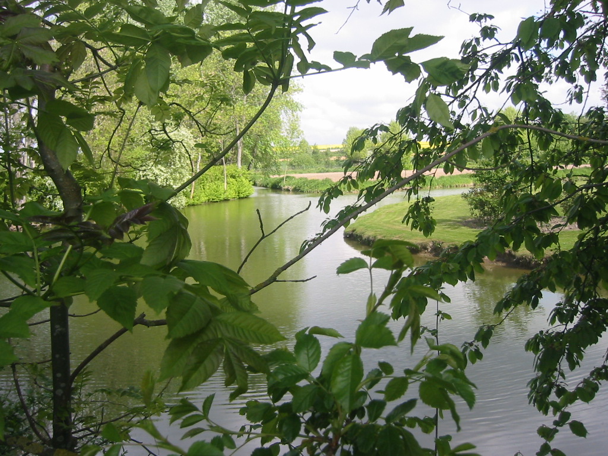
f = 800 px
Depth of the tree trunk seen at [61, 377] from the viewer (feet)?
8.4

How far is the thin twig seen at [233, 140] from the tree trunk seen at [61, 377] (feet)?
3.1

